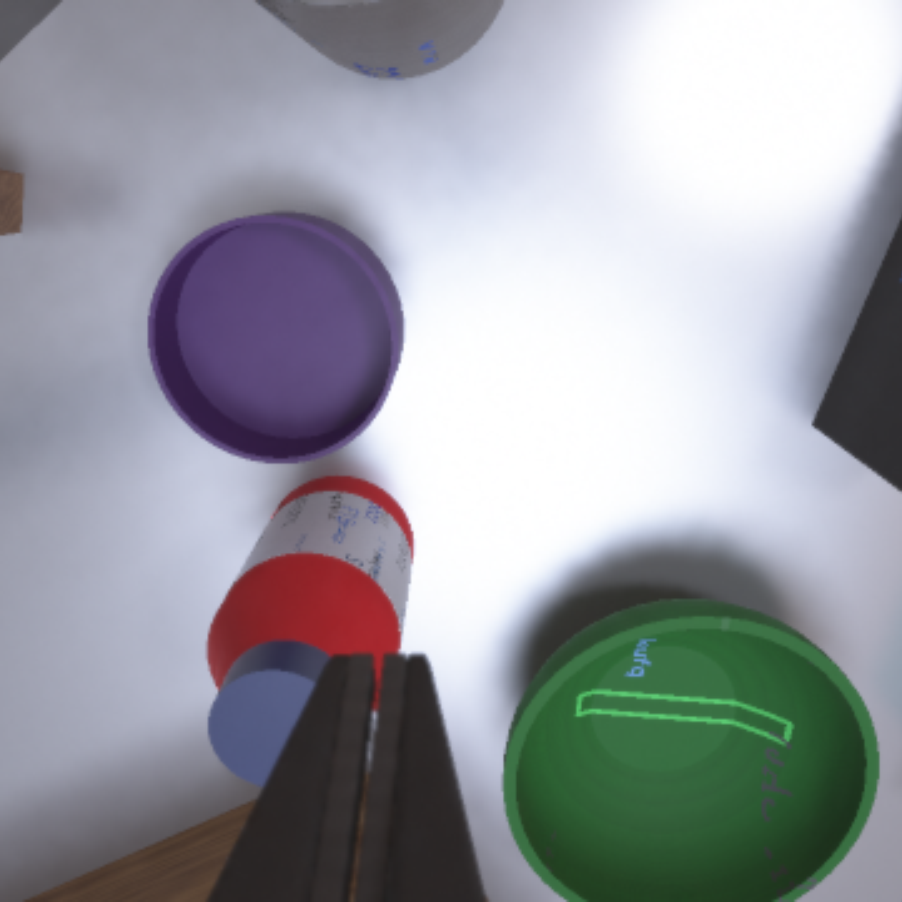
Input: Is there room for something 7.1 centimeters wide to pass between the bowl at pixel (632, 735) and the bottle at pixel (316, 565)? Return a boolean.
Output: false
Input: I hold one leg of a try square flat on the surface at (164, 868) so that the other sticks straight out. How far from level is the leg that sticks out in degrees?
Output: around 0 degrees
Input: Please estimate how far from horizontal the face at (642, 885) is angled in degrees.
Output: around 73 degrees
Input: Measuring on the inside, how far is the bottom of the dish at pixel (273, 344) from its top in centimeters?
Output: around 2.0 centimeters
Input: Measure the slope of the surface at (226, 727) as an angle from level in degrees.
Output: around 0 degrees
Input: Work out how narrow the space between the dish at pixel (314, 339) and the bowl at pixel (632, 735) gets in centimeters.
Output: around 8.8 centimeters
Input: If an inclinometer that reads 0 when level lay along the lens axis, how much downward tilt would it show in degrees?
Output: around 73 degrees
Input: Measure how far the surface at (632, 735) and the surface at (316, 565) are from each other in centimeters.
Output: around 14.7 centimeters
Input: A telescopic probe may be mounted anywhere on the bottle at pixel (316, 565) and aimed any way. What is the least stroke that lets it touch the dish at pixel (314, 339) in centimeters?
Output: around 1.3 centimeters
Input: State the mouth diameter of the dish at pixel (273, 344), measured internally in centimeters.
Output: around 6.5 centimeters
